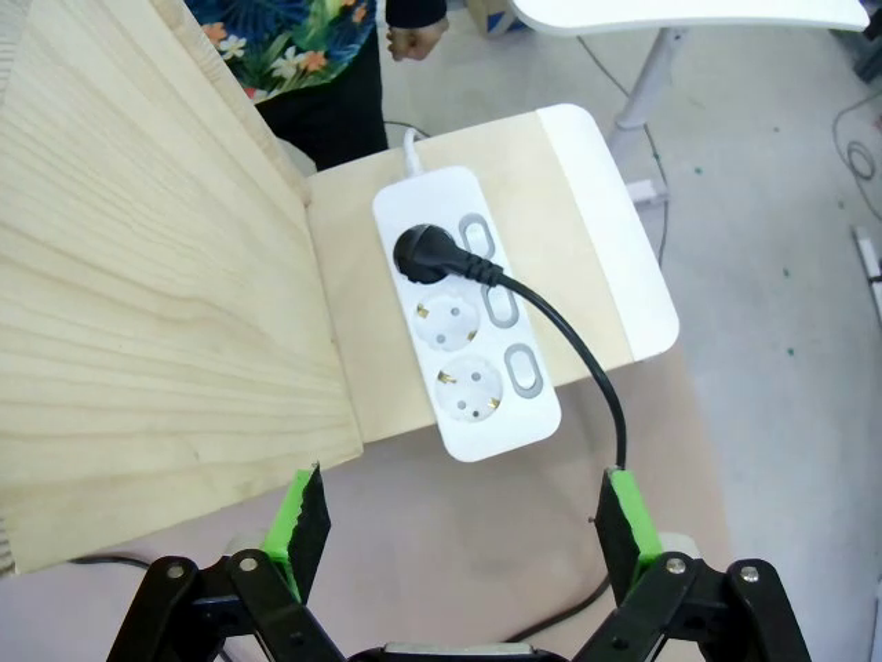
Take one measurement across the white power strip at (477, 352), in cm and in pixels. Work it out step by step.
Physical span ~ 17.8 cm
Endpoints: (419, 176), (510, 448)
Span in the image = sqrt((510 - 419)**2 + (448 - 176)**2) = 287 px
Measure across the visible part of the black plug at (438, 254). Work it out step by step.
Physical span ~ 5.1 cm
Endpoints: (393, 253), (480, 256)
Span in the image = sqrt((480 - 393)**2 + (256 - 253)**2) = 87 px
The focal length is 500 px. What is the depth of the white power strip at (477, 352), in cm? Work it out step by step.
Depth = focal length * physical span / span in the image = 500 * 17.8 / 287 = 31.0 cm
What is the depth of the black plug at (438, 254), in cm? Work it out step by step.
Depth = focal length * physical span / span in the image = 500 * 5.1 / 87 = 29.3 cm
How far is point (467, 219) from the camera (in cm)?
30.0
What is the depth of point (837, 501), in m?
1.145
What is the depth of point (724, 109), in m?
1.373
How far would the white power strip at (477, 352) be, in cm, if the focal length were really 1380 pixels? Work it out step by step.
Depth = focal length * physical span / span in the image = 1380 * 17.8 / 287 = 85.6 cm
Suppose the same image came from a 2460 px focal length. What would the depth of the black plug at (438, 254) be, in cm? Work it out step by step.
Depth = focal length * physical span / span in the image = 2460 * 5.1 / 87 = 144.2 cm
